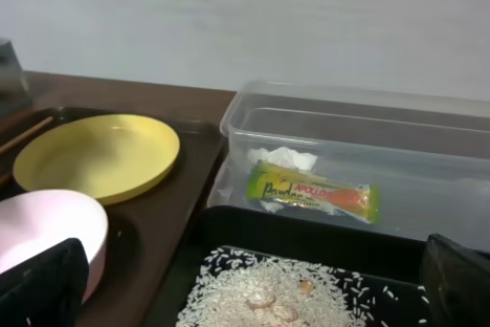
1. How far do the arm's fingertips sit from the yellow plate at (105, 155)? Answer in a sentence.
The gap is 37.7 cm.
2. Which way should I jog the tool to line it up with the black tray at (383, 256), left or right? Tell me briefly.
Right, judging by the image.
3. How far ahead, along the approach direction, is the black tray at (383, 256) from the gripper fingers? Tell me briefly.
14.2 cm along the approach axis.
